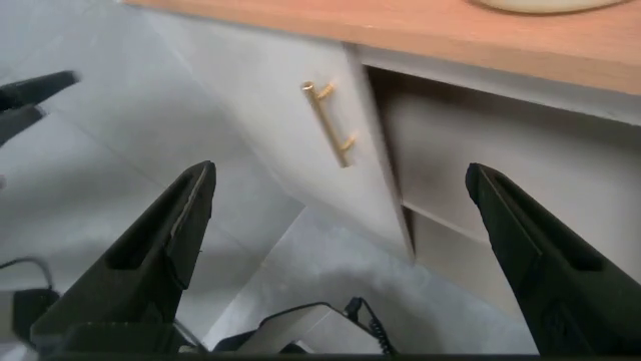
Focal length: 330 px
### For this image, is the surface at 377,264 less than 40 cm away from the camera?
No.

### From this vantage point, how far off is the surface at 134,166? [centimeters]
Approx. 64.5 cm.

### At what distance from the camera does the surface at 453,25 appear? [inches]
Approx. 8.0 in.

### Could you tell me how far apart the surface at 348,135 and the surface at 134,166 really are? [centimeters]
Approx. 44.9 cm.

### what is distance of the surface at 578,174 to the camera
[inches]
Approx. 19.0 in.

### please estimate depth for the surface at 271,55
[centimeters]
Approx. 39.8 cm.

